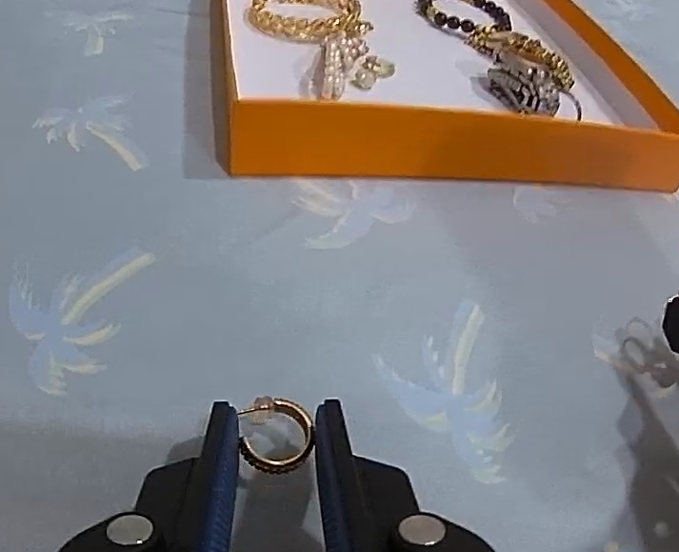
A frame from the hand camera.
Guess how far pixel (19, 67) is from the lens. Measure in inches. 9.1
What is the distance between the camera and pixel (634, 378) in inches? 6.7
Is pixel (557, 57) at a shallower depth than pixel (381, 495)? No
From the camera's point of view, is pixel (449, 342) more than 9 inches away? No
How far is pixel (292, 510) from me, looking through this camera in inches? 5.0
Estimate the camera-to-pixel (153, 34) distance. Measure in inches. 10.3
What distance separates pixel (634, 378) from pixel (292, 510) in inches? 4.5
